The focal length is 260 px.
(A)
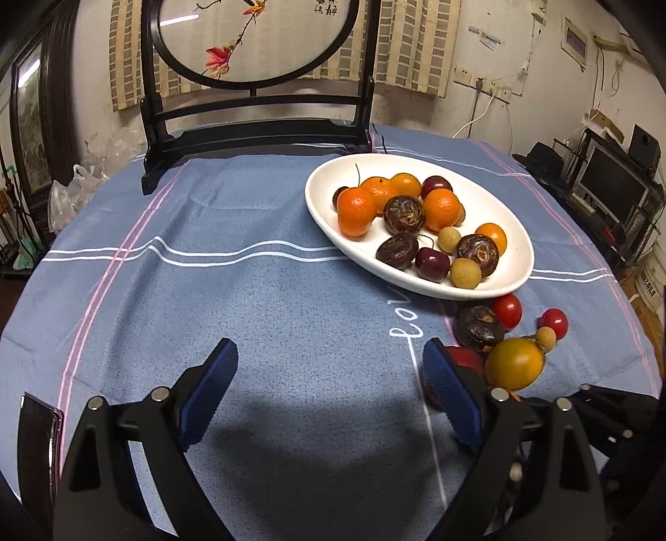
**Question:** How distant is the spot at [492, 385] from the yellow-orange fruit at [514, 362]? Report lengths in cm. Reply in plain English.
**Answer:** The real-world distance between the yellow-orange fruit at [514, 362] and the spot at [492, 385] is approximately 2.2 cm.

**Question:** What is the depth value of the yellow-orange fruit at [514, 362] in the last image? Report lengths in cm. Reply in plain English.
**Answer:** The yellow-orange fruit at [514, 362] in the last image lies at roughly 11.9 cm from the camera.

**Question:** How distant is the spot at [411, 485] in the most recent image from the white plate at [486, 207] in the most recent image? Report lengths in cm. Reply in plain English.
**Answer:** The estimated distance from the spot at [411, 485] in the most recent image to the white plate at [486, 207] in the most recent image is 32.2 cm.

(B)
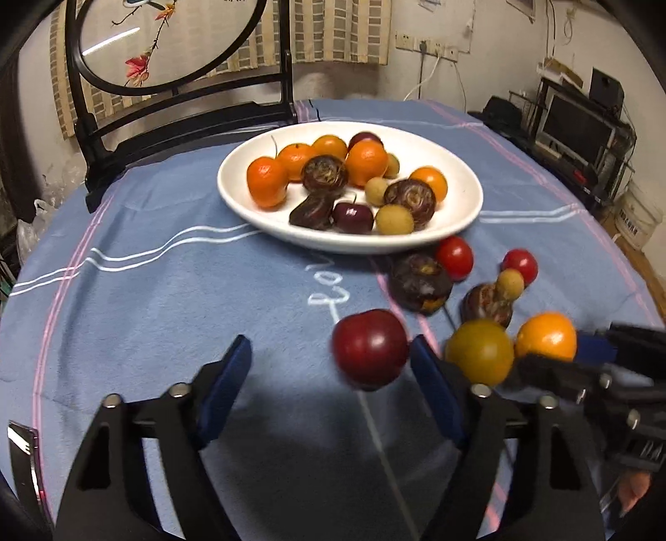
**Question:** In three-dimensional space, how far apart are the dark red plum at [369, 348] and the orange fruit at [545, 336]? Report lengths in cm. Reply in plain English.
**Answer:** A string stretched from the dark red plum at [369, 348] to the orange fruit at [545, 336] would measure 8.9 cm.

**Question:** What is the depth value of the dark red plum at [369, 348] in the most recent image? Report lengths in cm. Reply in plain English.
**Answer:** Looking through the camera, the dark red plum at [369, 348] in the most recent image is about 10.8 cm away.

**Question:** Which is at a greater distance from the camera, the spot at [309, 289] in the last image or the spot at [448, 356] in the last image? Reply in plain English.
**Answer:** Given the spot at [309, 289] in the last image and the spot at [448, 356] in the last image, the farther one from the lens is the spot at [309, 289] in the last image.

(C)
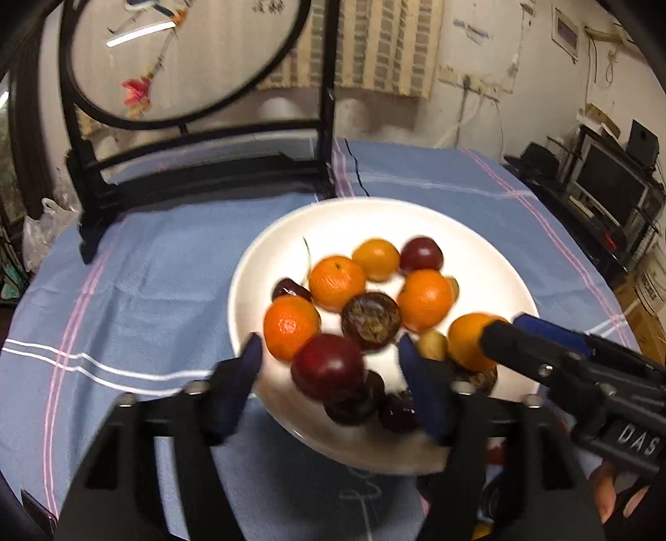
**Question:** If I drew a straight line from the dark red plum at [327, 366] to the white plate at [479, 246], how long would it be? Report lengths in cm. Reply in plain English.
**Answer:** The distance separating the dark red plum at [327, 366] and the white plate at [479, 246] is roughly 21.2 cm.

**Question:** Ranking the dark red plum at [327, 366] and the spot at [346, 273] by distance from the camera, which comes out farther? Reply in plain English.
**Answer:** Between the dark red plum at [327, 366] and the spot at [346, 273], the one lying at greater depth is the spot at [346, 273].

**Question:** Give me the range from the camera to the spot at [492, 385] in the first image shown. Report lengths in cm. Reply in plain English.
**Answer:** The spot at [492, 385] in the first image shown sits 12.9 cm from the camera.

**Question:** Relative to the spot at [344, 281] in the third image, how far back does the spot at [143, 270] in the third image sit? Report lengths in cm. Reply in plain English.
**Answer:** Along the optical axis, the spot at [143, 270] in the third image lies beyond the spot at [344, 281] in the third image by 3.8 cm.

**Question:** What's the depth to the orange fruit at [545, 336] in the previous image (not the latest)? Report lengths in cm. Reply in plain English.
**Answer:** The orange fruit at [545, 336] in the previous image (not the latest) is at a depth of 8.8 cm.

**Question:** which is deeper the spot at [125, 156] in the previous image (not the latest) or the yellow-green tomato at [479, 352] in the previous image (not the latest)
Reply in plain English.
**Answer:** For the spot at [125, 156] in the previous image (not the latest) versus the yellow-green tomato at [479, 352] in the previous image (not the latest), the deeper object is the spot at [125, 156] in the previous image (not the latest).

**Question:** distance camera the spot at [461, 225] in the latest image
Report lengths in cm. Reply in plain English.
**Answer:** From the lens, the spot at [461, 225] in the latest image is about 24.9 cm away.

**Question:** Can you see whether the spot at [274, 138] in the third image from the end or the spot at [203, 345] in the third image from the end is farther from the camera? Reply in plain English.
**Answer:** Of the spot at [274, 138] in the third image from the end and the spot at [203, 345] in the third image from the end, the camera is farther from the spot at [274, 138] in the third image from the end.

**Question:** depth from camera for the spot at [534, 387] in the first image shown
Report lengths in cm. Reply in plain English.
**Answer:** The camera is separated from the spot at [534, 387] in the first image shown by 13.9 cm.

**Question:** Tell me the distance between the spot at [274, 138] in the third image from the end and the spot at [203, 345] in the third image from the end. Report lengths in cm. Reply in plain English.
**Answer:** Measured in 3D, the distance from the spot at [274, 138] in the third image from the end to the spot at [203, 345] in the third image from the end is 32.5 cm.

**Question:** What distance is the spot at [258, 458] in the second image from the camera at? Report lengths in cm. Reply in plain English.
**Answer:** Relative to the camera, the spot at [258, 458] in the second image sits at a depth of 9.7 cm.

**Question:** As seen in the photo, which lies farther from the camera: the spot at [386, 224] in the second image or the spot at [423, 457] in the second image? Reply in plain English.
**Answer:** As for the spot at [386, 224] in the second image and the spot at [423, 457] in the second image, the farther away is the spot at [386, 224] in the second image.

